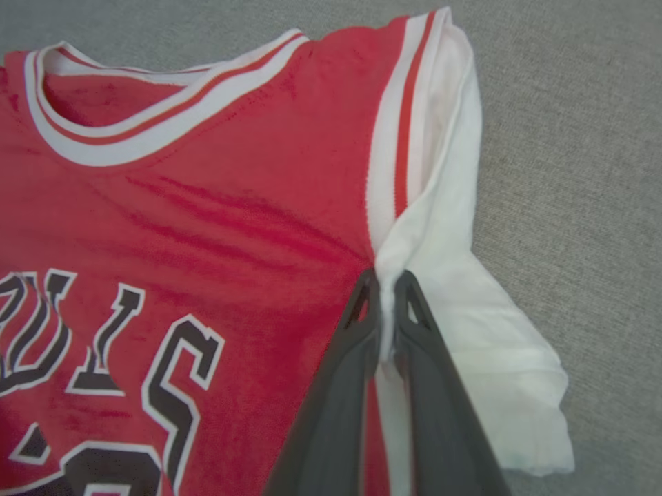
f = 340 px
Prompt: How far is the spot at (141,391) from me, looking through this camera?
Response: 137mm

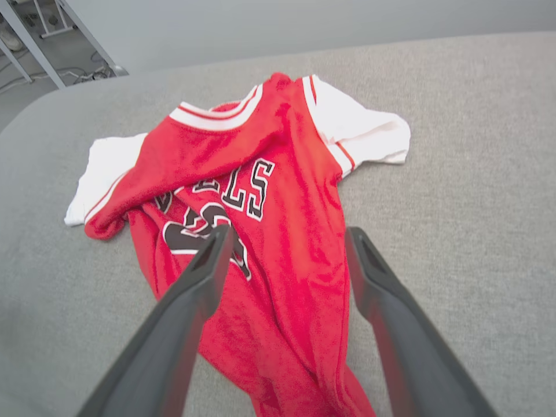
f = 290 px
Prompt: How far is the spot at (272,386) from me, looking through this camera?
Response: 184mm

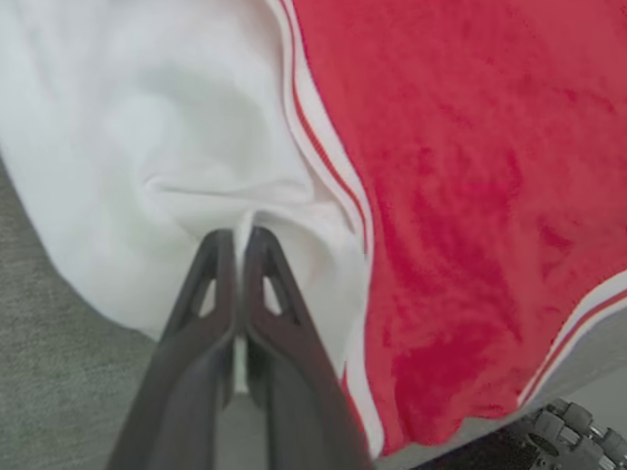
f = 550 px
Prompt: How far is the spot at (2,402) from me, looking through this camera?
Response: 116mm

